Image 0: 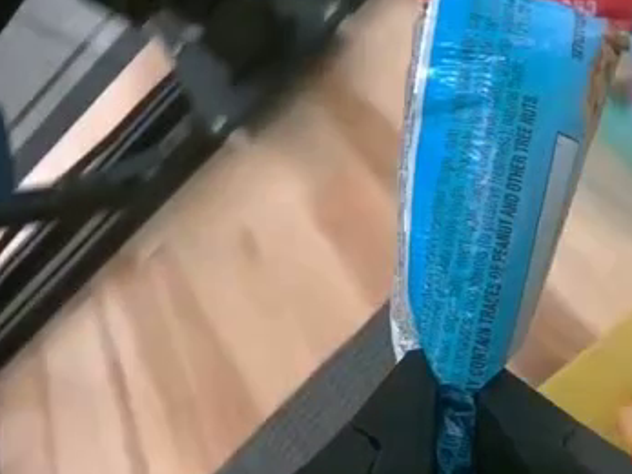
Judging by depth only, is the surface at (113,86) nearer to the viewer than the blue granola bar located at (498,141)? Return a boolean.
false

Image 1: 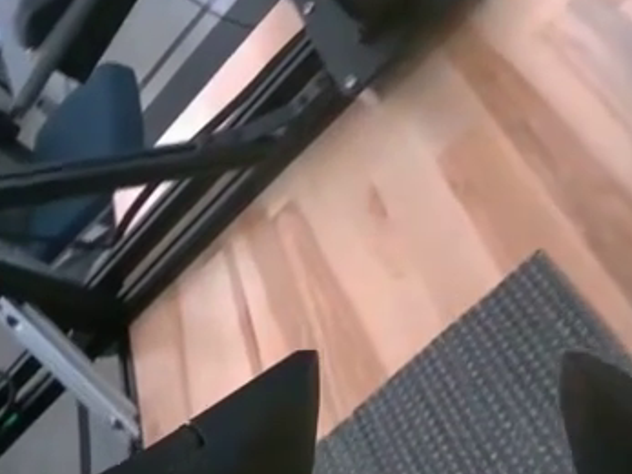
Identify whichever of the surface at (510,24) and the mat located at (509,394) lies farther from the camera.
the surface at (510,24)

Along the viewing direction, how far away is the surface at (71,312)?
52.1 cm

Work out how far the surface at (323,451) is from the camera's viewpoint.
34.9 cm

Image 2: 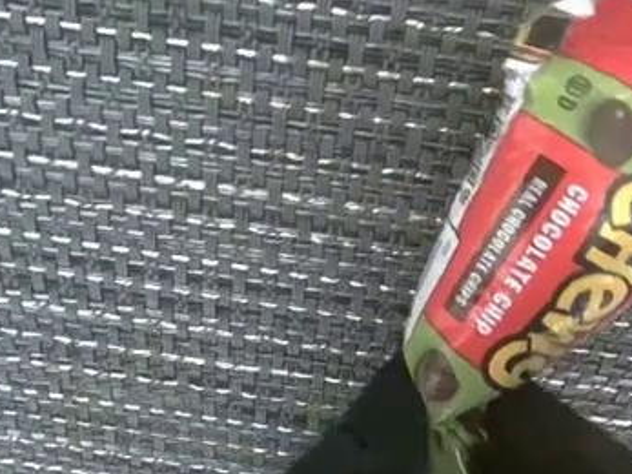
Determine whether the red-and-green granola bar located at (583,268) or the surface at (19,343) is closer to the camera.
the red-and-green granola bar located at (583,268)

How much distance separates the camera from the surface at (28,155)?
10.3 cm

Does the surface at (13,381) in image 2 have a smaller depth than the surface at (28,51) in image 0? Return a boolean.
true

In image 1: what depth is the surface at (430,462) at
29.6 cm

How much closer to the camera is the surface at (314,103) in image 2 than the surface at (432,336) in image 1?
23.1 cm

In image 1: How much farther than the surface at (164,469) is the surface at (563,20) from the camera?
27.0 cm

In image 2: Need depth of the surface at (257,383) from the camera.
11.6 cm

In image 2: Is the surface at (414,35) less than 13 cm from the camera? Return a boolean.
true

